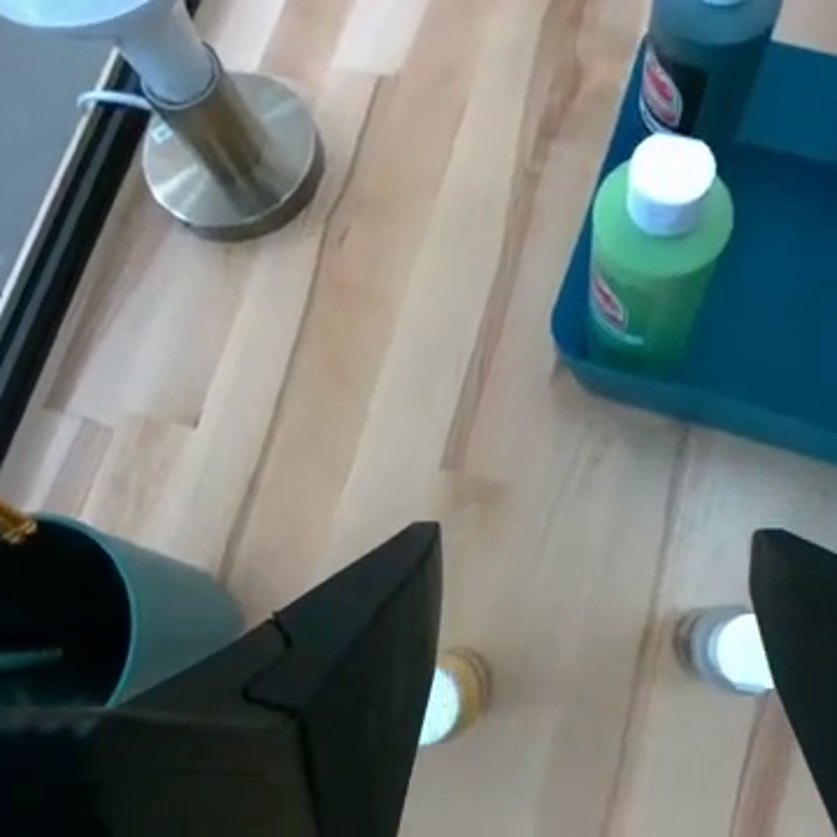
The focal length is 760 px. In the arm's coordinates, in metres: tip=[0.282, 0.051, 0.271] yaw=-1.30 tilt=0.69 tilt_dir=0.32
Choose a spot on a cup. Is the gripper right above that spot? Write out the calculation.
Cup: pixel (1, 610)
Where the gripper would land: (577, 652)
Offset right in the picture ~ -0.218 m
Offset up in the picture ~ 0.011 m
Picture right, in the arm's axes = (cos(yaw), sin(yaw)) = (cos(-1.30), sin(-1.30)) = (0.267, -0.964)
Picture up, in the arm's axes = (-sin(yaw), cos(yaw)) = (0.964, 0.267)
Move = offset right * picture right + offset up * picture up = -0.218 * (0.267, -0.964) + 0.011 * (0.964, 0.267) = (-0.048, 0.213) m
New position = tip + move = (0.282, 0.051) + (-0.048, 0.213) = (0.234, 0.264) m
Distance to move = sqrt((-0.048)**2 + 0.213**2) = 0.218 m
Lined up (within 0.02 m)? 0.218 >= 0.02, so no
